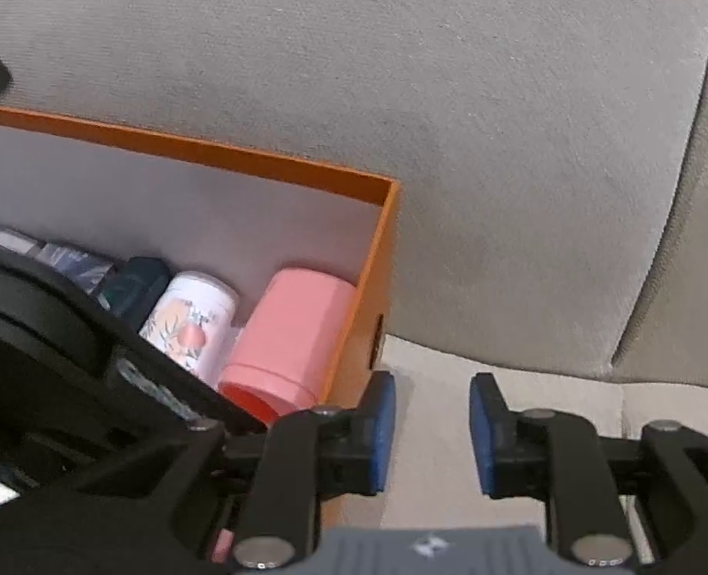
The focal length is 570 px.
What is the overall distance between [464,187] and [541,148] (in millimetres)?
44

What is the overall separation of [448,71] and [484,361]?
0.576ft

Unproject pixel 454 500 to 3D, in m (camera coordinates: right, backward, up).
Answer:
(0.045, -0.257, -0.102)

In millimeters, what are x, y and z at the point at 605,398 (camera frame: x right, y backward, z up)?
(147, -312, -67)

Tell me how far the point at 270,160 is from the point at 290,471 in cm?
18.1

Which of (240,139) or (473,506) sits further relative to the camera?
(240,139)

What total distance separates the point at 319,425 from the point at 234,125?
234 mm

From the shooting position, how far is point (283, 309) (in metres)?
0.260

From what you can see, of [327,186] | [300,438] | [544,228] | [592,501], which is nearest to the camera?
[592,501]

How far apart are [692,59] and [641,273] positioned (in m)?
0.121

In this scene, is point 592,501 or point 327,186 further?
point 327,186

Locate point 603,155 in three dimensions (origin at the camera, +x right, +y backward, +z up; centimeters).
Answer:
(12.3, -25.9, 6.5)

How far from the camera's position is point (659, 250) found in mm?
281

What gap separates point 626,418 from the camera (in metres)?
0.295

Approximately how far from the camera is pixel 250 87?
284 mm

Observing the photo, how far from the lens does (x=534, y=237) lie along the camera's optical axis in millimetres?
289

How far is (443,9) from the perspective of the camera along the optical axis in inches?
9.76

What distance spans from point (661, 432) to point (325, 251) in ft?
0.653

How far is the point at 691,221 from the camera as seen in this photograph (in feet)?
0.876

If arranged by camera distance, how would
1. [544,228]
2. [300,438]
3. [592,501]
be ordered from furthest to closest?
[544,228]
[300,438]
[592,501]

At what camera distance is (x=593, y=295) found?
0.987 ft

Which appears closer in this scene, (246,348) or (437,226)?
(246,348)

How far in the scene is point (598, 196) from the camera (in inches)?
10.61
